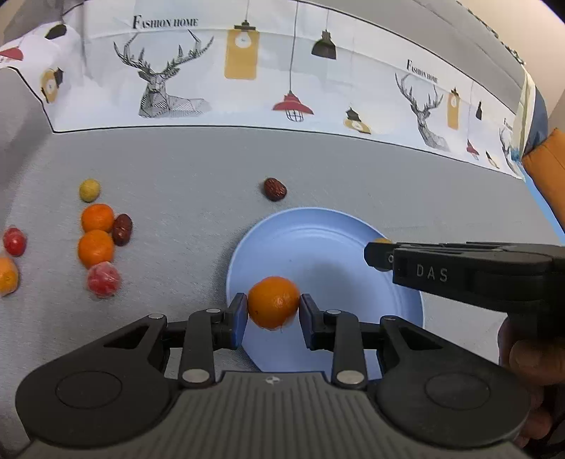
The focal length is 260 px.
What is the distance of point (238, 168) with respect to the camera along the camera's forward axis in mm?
332

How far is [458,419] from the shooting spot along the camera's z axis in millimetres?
36

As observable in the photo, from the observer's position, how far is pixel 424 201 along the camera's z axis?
15.59 inches

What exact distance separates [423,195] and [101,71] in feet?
2.094

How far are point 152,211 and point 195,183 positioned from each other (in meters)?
0.065

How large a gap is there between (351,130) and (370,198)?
18.4cm

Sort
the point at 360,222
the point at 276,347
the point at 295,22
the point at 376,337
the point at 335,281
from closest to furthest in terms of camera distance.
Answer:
the point at 376,337
the point at 276,347
the point at 335,281
the point at 360,222
the point at 295,22

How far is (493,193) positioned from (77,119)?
95.1 cm

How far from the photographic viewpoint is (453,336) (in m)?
0.251

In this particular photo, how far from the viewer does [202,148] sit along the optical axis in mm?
341

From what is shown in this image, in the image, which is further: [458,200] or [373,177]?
[458,200]

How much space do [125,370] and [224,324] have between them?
0.171ft

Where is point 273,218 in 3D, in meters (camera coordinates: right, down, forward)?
(-0.002, -0.017, 0.260)

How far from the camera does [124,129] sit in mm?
331

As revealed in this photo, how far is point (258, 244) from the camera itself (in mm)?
249

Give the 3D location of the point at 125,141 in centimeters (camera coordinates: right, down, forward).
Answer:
(-21.6, -13.6, 31.6)

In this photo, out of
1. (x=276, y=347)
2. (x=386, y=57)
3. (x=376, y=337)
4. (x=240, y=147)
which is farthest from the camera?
(x=386, y=57)

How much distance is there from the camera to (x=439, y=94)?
1.792ft

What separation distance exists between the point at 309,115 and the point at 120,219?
0.375 meters

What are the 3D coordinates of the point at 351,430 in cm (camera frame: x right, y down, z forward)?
(1.6, 4.0, 4.2)

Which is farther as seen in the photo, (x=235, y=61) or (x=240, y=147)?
(x=235, y=61)

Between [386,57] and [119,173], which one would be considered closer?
[119,173]

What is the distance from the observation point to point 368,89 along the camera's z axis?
0.492 meters
